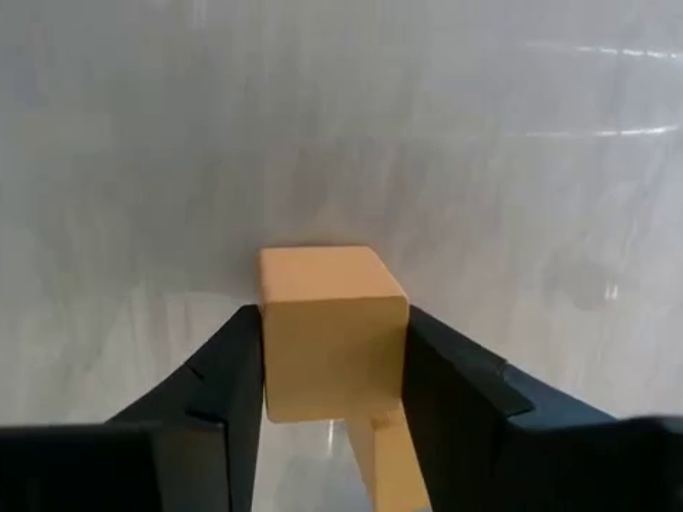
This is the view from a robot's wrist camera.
farther from camera: the surface at x=473, y=391 or the surface at x=649, y=201?

The surface at x=649, y=201.

Tell me the distance from the camera to the orange cube at x=332, y=307.

0.096m.

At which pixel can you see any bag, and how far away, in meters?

I'd need a view that shows the bag, and this one doesn't.

